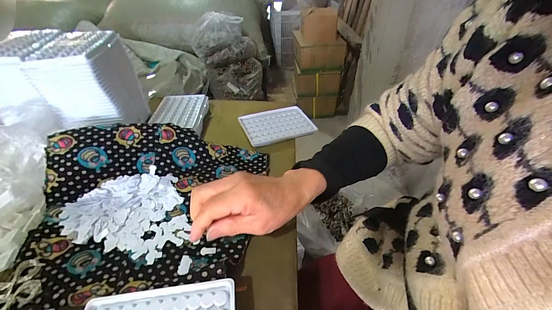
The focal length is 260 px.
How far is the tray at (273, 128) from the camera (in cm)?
50.7
